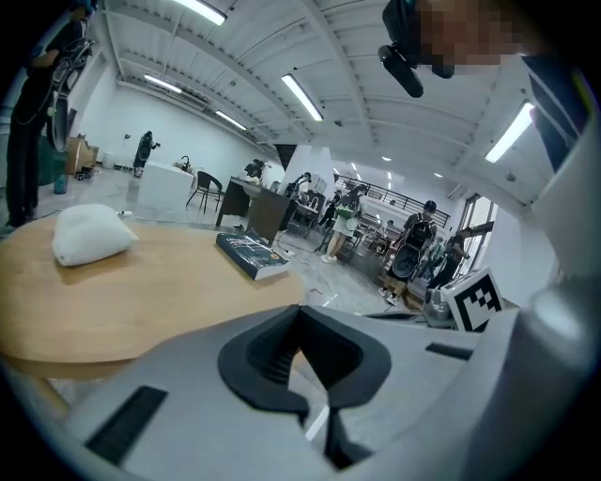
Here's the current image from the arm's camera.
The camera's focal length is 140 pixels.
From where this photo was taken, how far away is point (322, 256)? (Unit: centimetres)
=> approximately 267.3 centimetres
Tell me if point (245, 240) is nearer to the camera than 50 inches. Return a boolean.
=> true
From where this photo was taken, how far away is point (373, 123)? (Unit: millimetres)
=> approximately 2225 millimetres
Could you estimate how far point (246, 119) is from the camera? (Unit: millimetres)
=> approximately 3528 millimetres
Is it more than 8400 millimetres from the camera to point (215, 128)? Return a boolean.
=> false
